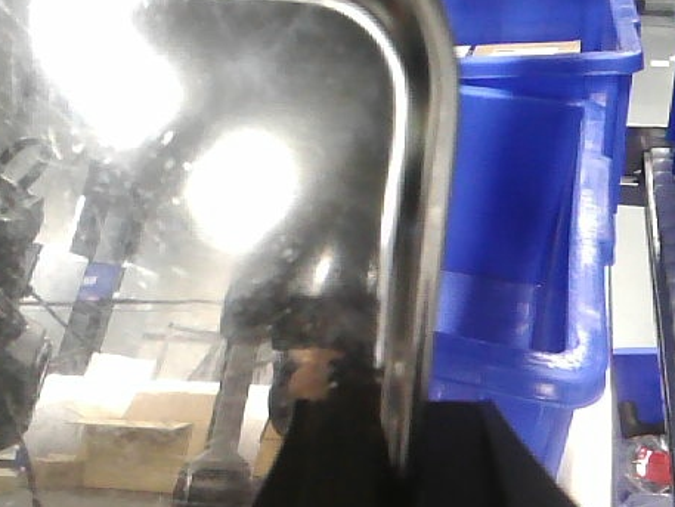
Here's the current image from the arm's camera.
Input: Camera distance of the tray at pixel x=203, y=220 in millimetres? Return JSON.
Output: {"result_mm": 157}
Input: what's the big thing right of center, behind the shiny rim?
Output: a blue plastic bin
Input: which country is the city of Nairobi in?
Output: Kenya
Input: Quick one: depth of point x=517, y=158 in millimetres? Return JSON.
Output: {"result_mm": 604}
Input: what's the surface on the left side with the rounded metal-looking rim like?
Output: shiny and reflective, with specks and smudges
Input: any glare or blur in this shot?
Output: Yes, there are bright glare spots at upper left and the image is fairly soft.
